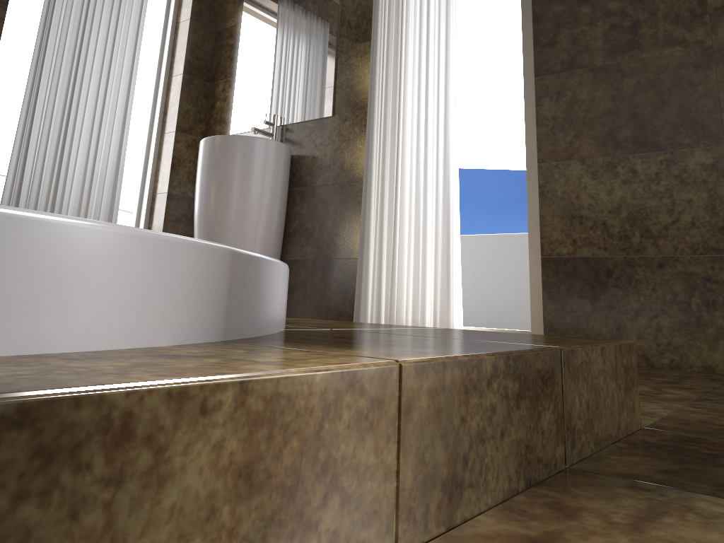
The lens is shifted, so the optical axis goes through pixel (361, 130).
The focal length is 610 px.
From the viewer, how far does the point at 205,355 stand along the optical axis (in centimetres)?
41

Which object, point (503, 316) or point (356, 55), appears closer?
point (356, 55)

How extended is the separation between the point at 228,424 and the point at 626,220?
6.84ft

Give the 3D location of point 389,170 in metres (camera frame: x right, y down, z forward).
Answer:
(0.12, 0.18, 2.74)

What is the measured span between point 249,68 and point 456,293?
184 cm

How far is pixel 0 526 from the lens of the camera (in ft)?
0.74

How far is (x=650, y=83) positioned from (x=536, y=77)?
0.43m

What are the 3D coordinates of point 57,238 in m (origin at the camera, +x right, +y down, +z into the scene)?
(-0.20, 0.07, 0.39)

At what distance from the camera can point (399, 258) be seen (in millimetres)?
2593

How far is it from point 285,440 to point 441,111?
2.39 m

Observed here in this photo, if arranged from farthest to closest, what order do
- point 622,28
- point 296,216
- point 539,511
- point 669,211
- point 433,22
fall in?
1. point 296,216
2. point 433,22
3. point 622,28
4. point 669,211
5. point 539,511

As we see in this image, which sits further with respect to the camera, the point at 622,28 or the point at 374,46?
the point at 374,46

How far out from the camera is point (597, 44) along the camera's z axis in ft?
7.73

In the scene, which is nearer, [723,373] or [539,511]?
[539,511]

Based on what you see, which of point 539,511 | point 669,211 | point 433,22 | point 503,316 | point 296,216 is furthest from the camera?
point 503,316

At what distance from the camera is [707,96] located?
208 centimetres

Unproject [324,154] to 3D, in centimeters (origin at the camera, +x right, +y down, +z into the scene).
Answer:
(-19, 12, 306)

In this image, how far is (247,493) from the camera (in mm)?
316

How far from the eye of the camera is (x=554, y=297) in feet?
7.28

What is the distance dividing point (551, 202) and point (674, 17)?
31.6 inches

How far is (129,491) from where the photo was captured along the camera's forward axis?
265 mm

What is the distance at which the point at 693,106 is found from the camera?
2.10 metres

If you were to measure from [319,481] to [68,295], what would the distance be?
0.20 meters
